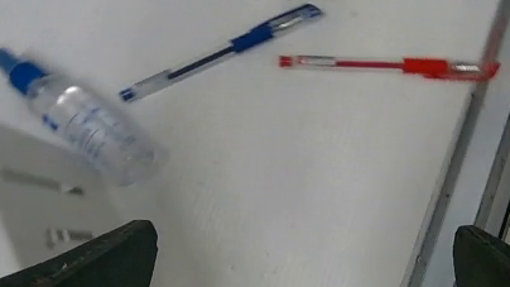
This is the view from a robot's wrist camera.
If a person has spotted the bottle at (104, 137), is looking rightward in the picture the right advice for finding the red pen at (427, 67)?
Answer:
yes
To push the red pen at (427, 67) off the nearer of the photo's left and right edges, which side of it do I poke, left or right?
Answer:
left
